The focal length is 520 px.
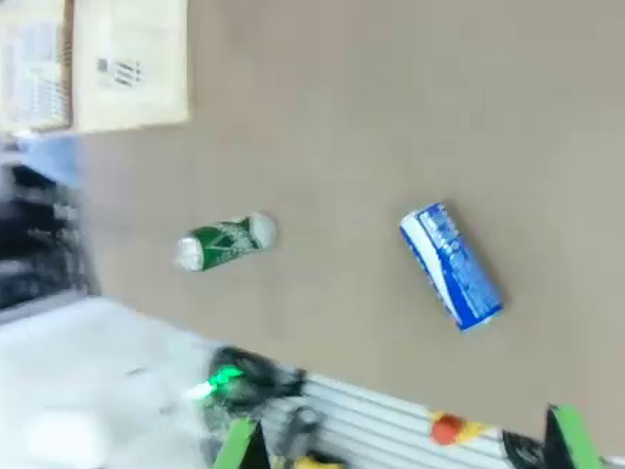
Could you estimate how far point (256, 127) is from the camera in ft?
2.308

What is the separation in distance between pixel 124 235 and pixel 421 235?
698mm

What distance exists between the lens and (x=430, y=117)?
1.755 feet

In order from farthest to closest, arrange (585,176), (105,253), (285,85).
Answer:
(105,253) → (285,85) → (585,176)

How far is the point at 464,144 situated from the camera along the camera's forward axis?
0.514 metres

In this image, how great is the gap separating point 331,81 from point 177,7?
26.8cm

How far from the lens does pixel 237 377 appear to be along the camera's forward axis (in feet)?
3.257

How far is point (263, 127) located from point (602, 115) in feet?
1.414

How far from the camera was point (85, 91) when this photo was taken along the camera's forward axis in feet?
1.989

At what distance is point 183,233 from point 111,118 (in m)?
0.268

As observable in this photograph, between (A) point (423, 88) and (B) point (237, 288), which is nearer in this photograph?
(A) point (423, 88)

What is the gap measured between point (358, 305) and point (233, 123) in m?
0.311

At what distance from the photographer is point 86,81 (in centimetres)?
60.5

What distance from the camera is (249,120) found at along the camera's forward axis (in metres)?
0.707

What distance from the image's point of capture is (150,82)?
688 millimetres

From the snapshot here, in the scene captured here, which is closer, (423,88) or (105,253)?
(423,88)

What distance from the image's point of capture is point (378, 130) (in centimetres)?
58.1

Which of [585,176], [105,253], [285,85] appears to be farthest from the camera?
[105,253]

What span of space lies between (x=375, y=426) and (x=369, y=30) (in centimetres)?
63.6

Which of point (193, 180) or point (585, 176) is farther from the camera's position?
point (193, 180)

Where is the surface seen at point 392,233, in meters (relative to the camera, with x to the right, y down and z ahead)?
(0.092, -0.001, 0.594)

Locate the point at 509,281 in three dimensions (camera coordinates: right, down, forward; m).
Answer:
(0.201, 0.047, 0.508)

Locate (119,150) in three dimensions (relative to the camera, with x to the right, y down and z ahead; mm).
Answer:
(-367, -162, 942)
